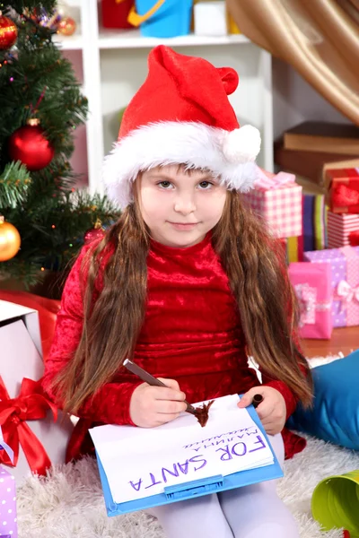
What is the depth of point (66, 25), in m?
2.912
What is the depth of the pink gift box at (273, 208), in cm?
260.5
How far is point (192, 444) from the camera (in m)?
1.758
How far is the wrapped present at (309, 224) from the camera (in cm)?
279.3
